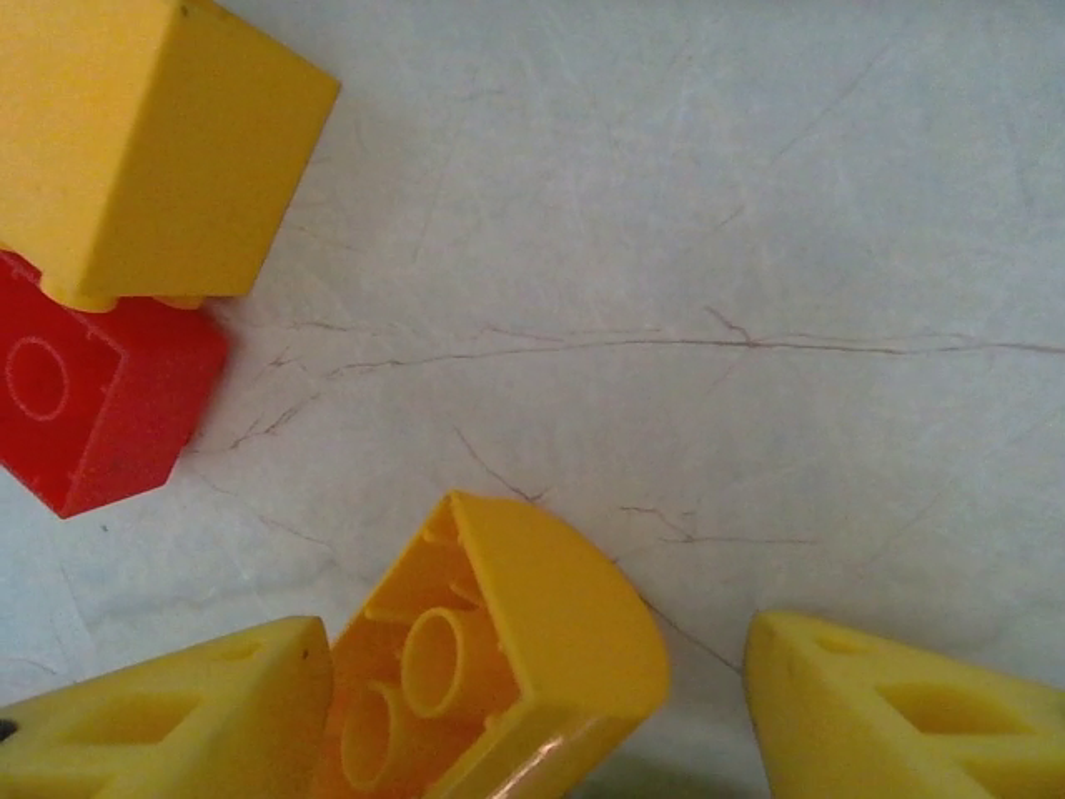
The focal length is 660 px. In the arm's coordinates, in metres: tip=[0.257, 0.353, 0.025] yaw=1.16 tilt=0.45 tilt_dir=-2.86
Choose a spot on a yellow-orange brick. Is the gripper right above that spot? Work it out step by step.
Yellow-orange brick: pixel (518, 640)
Spot straight below the gripper: (535, 648)
Offset right in the picture ≈ 0.005 m (as if seen from straight overhead; perspective puts the point's pixel left of the landing spot)
Offset up in the picture ≈ 0.012 m
Picture right, in the arm's axes = (cos(yaw), sin(yaw)) = (cos(1.16), sin(1.16)) = (0.399, 0.917)
Picture up, in the arm's axes = (-sin(yaw), cos(yaw)) = (-0.917, 0.399)
Move = offset right × picture right + offset up × picture up = 0.005 × (0.399, 0.917) + 0.012 × (-0.917, 0.399) = (-0.009, 0.009) m
Target = tip + move = (0.257, 0.353) + (-0.009, 0.009) = (0.248, 0.362) m
Distance to move = √((-0.009)² + 0.009²) = 0.013 m
Lined up (within 0.02 m)? 0.013 < 0.02, so yes
